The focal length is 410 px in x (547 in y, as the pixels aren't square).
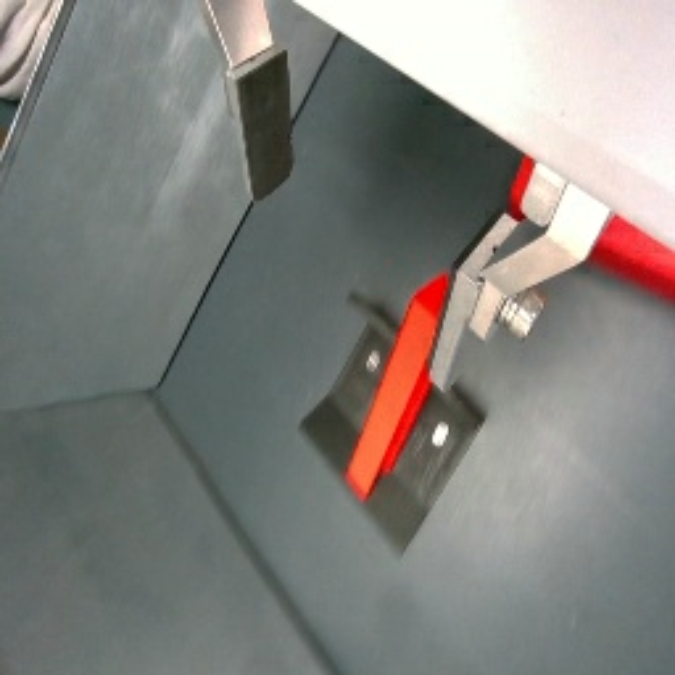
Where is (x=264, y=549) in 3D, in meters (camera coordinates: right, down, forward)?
(-0.066, 0.163, 0.418)

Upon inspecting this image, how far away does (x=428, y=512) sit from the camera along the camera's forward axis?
0.350 metres

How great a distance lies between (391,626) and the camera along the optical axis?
363mm

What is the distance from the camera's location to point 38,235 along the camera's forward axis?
1.357 ft

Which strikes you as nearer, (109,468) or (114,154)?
(114,154)

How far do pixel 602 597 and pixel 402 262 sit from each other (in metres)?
0.252

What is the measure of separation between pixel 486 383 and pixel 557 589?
129 millimetres

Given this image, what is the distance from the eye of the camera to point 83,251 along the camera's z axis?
42.5 cm

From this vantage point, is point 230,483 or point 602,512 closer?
point 602,512

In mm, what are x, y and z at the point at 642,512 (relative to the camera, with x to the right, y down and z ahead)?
(228, 96, 298)

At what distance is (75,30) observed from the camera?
0.373m

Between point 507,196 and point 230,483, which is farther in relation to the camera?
point 230,483

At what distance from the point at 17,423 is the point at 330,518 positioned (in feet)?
1.170

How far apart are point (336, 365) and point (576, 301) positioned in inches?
8.20

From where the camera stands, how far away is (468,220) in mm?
360

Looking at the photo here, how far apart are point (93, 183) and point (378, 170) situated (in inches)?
11.20

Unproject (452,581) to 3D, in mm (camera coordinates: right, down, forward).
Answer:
(104, 155, 346)

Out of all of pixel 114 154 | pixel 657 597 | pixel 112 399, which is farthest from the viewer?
pixel 112 399

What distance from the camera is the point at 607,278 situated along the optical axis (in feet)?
1.036

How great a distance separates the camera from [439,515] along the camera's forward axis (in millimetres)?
354

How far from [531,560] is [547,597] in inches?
0.88

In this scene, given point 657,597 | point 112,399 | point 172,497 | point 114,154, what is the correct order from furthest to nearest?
1. point 112,399
2. point 172,497
3. point 114,154
4. point 657,597

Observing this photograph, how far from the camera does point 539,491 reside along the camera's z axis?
1.066ft
